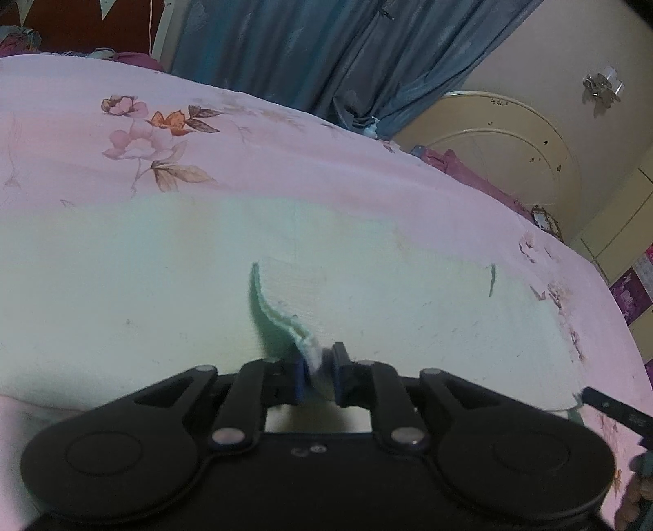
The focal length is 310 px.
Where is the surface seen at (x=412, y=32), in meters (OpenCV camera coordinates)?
(0.423, -1.124, 1.006)

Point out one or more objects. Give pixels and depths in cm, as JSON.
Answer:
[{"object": "garment", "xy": [142, 293], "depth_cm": 13.9}, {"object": "sleeve", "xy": [286, 323], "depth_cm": 15.2}]

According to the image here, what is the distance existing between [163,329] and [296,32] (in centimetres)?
138.8

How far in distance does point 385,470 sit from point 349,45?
1.476 meters

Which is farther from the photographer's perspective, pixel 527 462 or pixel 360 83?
pixel 360 83

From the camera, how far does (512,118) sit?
1.296 meters

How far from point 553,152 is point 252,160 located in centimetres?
209.1

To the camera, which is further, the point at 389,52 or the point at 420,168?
the point at 389,52

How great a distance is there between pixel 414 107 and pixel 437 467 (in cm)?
155.4

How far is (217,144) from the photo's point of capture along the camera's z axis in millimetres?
239

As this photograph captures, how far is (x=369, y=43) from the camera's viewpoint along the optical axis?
3.445 feet

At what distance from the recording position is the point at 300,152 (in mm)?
290

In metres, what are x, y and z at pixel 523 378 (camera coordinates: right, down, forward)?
(0.194, 0.096, 0.230)

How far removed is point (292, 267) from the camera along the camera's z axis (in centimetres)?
19.4

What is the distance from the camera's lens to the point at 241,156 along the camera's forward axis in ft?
0.804

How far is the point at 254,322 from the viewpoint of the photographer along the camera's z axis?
0.520 feet

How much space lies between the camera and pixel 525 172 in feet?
5.074

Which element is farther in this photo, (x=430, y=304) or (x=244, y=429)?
(x=430, y=304)
